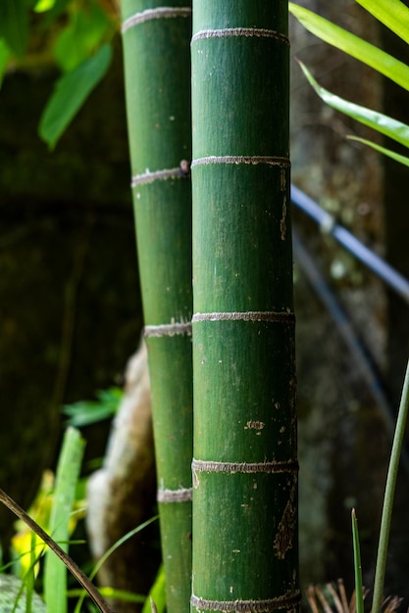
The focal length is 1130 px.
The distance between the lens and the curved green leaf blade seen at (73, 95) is 118.7 centimeters.
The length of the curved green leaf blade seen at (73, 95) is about 12.0 centimeters.
